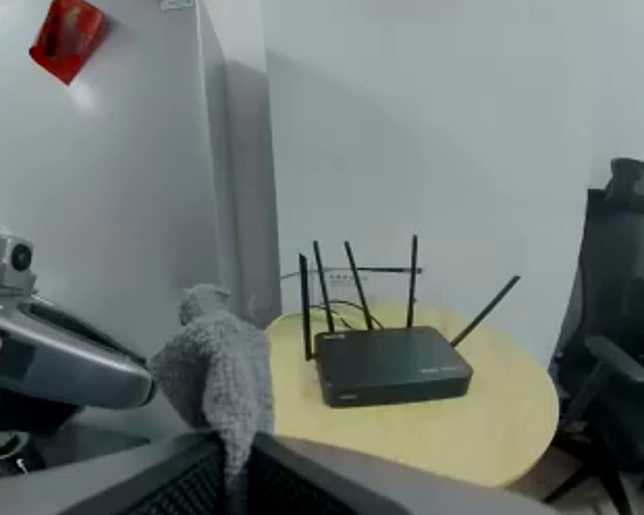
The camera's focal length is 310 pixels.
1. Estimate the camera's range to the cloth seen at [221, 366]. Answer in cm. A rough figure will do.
Maybe 10 cm.
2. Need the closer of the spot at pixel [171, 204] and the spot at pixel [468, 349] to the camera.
It looks like the spot at pixel [171, 204] is nearer.
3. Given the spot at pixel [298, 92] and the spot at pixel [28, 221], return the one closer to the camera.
The spot at pixel [28, 221] is nearer.
